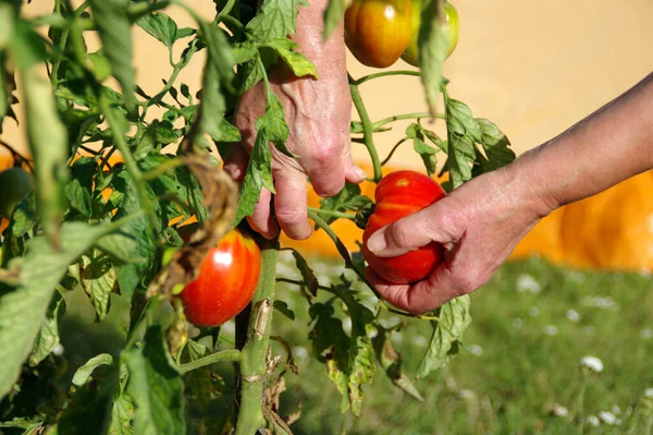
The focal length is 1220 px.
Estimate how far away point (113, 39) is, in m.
0.765
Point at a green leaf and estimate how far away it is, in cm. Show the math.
Pixel: (46, 147)
Endpoints: (35, 67), (54, 243)
Span in pixels = sqrt((54 - 35)^2 + (243 - 67)^2) = 177 px
True span: about 10.0 cm
Depth = focal length * true span / span in pixels = 1220 * 10.0 / 177 = 68.9 cm
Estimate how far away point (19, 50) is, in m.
0.698
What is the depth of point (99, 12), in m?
0.767
